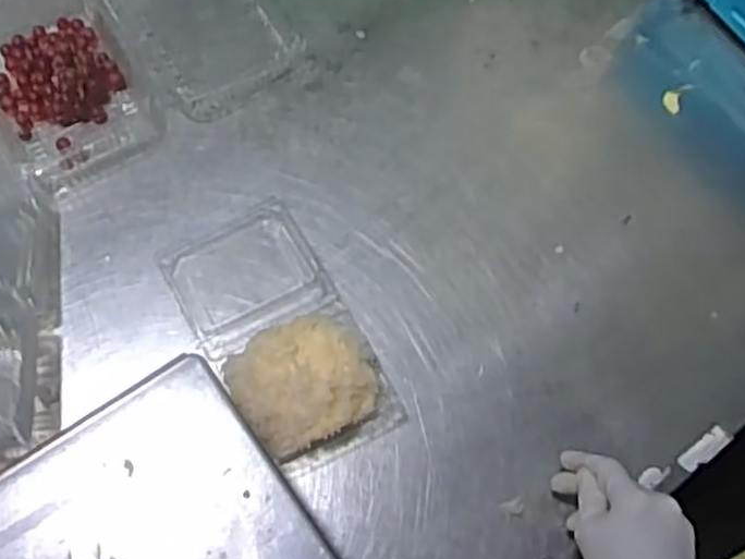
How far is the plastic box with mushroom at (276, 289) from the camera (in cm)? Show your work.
Edges: (215, 231), (345, 453)
Physical span ≈ 22.0 cm
Span in pixels = √((345 − 215)² + (453 − 231)²) = 257 px
Focal length ≈ 790 px
Distance from the camera = focal length × physical span / span in pixels = 790 × 22.0 / 257 = 67.6 cm
